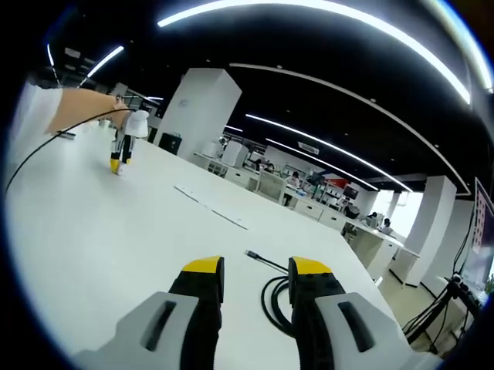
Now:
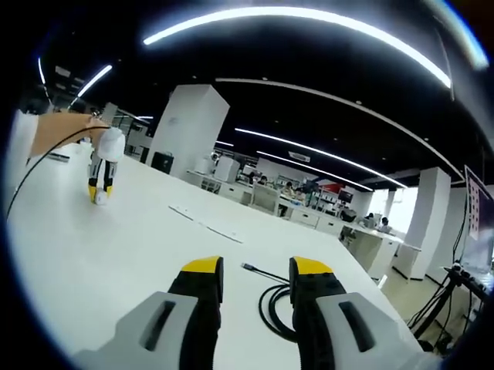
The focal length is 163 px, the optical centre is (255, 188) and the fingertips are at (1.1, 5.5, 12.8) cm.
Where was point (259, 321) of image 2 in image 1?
[261, 313]
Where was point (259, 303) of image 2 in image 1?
[262, 294]
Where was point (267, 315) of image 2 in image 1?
[269, 308]
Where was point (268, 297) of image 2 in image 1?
[271, 289]
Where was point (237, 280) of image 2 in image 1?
[240, 269]
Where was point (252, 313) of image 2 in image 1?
[254, 305]
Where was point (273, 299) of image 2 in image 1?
[276, 291]
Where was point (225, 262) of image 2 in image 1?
[226, 259]
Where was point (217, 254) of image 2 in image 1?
[218, 252]
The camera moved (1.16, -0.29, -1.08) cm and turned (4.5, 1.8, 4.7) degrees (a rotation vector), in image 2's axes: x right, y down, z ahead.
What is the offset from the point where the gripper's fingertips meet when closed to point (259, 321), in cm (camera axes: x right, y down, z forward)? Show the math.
In image 1: (261, 313)
Lens distortion: too large to triangulate
Depth by eye ≈ 17.4 cm
Right of the camera ≈ 0.6 cm
Down from the camera ≈ 18.8 cm
Offset = (right, down, depth) − fingertips = (0.6, 18.8, 17.4) − (1.1, 5.5, 12.8) = (-0.5, 13.3, 4.6) cm
Would the fingertips close on that exact spot? no
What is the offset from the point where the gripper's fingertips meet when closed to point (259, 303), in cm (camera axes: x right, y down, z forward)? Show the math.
In image 1: (262, 294)
Lens distortion: too large to triangulate
Depth by eye ≈ 21.5 cm
Right of the camera ≈ 0.6 cm
Down from the camera ≈ 18.5 cm
Offset = (right, down, depth) − fingertips = (0.6, 18.5, 21.5) − (1.1, 5.5, 12.8) = (-0.5, 13.0, 8.7) cm
Would the fingertips close on that exact spot? no
